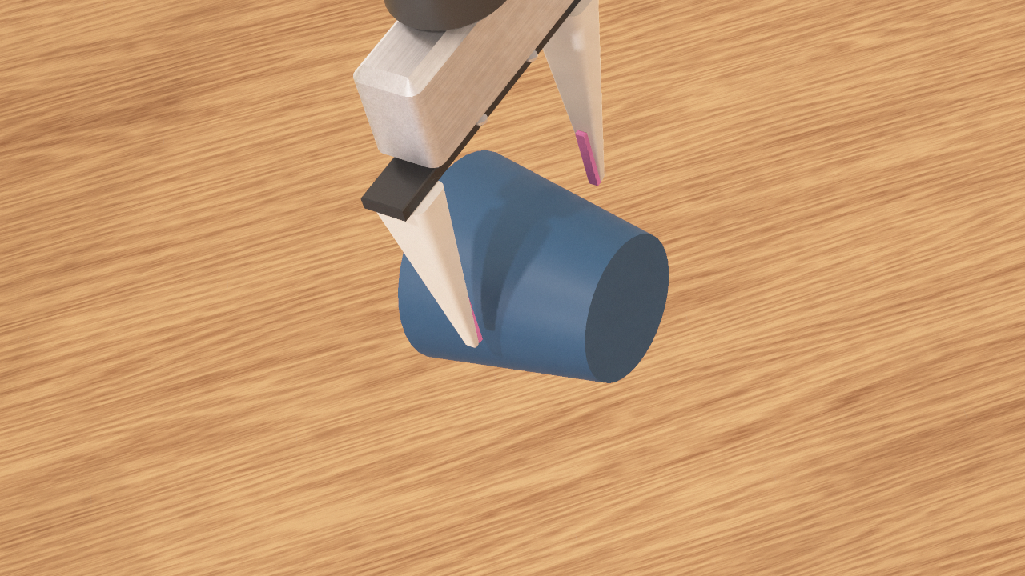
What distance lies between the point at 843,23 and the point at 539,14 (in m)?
1.500

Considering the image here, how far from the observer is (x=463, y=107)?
1097 millimetres

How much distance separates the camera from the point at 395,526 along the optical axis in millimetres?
2265

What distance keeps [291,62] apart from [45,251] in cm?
27.2

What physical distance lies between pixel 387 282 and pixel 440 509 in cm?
21.5

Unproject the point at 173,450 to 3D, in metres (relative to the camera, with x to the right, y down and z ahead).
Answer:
(-0.248, 0.119, 2.302)

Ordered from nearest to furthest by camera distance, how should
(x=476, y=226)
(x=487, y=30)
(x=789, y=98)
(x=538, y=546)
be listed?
(x=487, y=30) < (x=476, y=226) < (x=538, y=546) < (x=789, y=98)

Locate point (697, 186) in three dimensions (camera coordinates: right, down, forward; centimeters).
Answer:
(14.6, -8.0, 247.8)

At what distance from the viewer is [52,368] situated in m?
2.347

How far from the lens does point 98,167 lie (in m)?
2.473

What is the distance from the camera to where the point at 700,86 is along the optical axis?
8.353 feet

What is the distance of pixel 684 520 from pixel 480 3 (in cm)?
123.7

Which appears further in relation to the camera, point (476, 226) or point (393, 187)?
point (476, 226)

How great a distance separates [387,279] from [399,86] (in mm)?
1339

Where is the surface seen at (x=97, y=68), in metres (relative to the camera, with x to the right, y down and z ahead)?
(-0.335, -0.177, 2.540)

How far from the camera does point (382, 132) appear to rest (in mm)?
1097

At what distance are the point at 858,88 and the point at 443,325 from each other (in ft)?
4.595

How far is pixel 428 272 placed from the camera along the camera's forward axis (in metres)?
1.135

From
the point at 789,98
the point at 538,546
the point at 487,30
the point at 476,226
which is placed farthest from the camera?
the point at 789,98

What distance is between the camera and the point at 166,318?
2380 millimetres

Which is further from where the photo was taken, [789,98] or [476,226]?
[789,98]

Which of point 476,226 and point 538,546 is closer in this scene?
point 476,226

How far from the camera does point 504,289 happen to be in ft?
3.857
